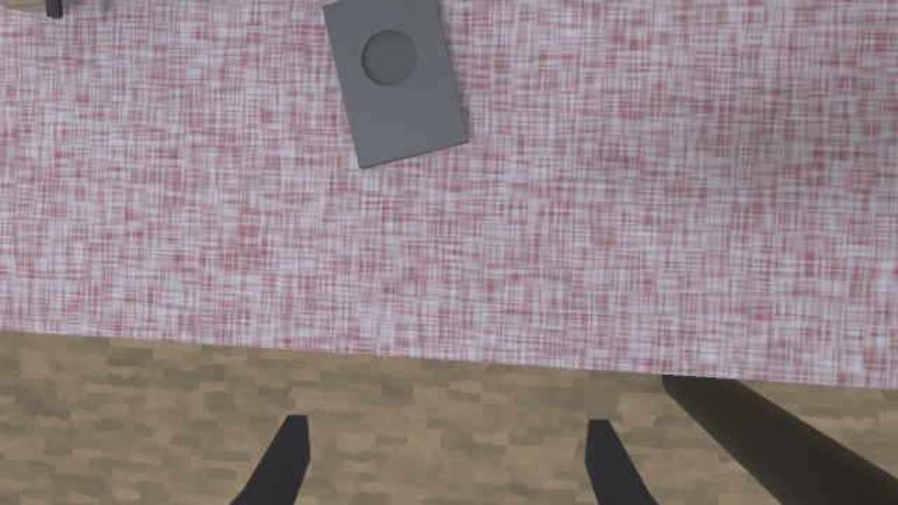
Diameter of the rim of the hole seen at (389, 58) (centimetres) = 4 centimeters
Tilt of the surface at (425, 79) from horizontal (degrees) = 0 degrees
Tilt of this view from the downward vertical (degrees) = 6 degrees
